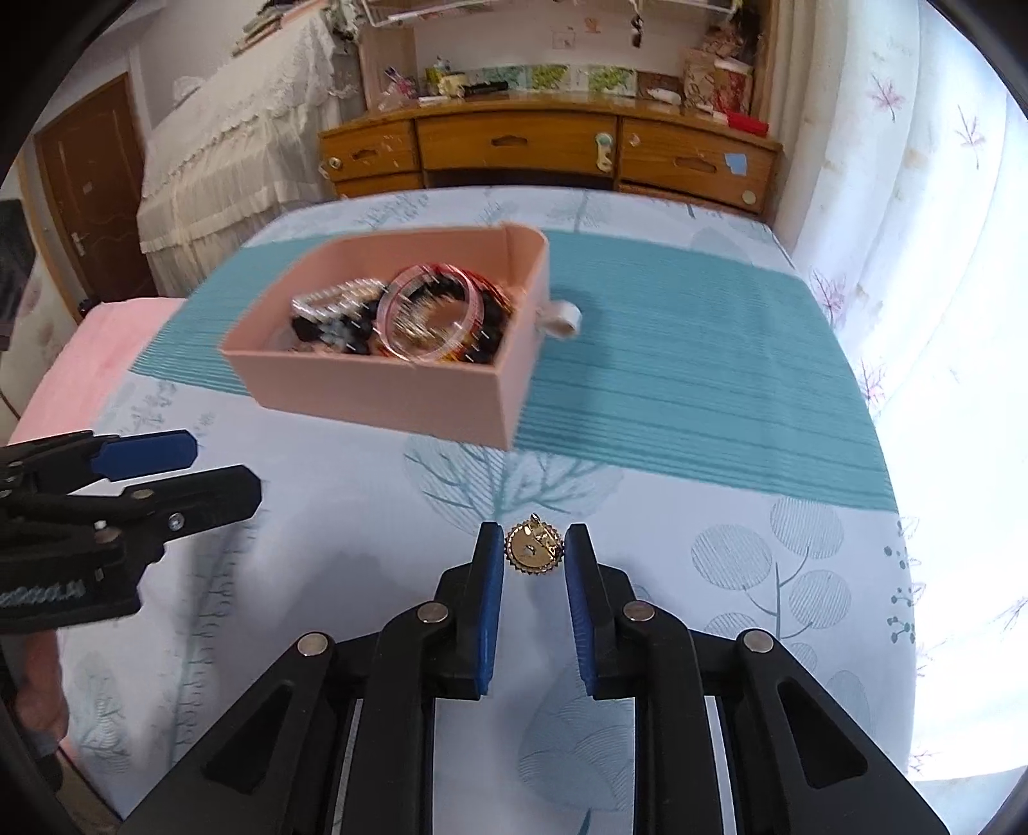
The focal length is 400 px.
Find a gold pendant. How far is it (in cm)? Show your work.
Position in the image: (534, 547)
Edge pixels: (513, 527), (554, 567)
Size in pixels = √((554 - 513)² + (567 - 527)²) = 57 px
Physical size ≈ 1.6 cm
Depth = focal length × physical size / size in pixels = 400 × 1.6 / 57 = 11.2 cm
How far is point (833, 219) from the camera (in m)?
0.368
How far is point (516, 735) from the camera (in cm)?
9.7
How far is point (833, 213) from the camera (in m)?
0.362
